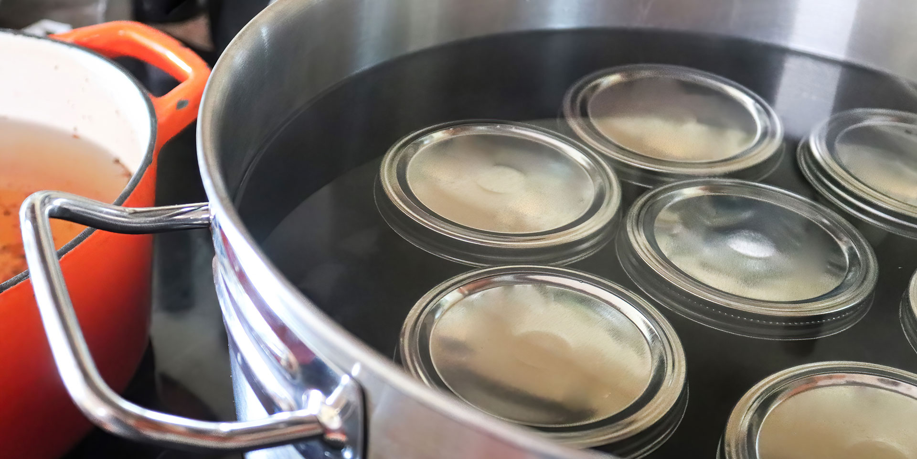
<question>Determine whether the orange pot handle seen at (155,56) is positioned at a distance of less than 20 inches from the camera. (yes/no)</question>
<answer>yes</answer>
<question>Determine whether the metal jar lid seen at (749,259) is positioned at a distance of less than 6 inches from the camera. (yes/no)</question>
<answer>no</answer>
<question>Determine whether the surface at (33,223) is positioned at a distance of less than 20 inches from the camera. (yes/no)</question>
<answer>yes</answer>
